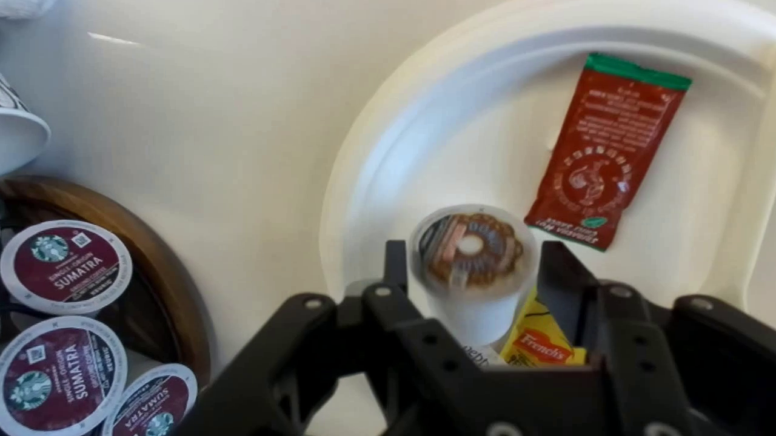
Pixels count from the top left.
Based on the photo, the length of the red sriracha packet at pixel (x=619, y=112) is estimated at 0.076m.
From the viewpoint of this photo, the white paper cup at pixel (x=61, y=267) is 0.200m away.
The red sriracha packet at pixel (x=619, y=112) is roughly 0.038m across.
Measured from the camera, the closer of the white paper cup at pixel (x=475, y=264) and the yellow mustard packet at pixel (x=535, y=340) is the white paper cup.
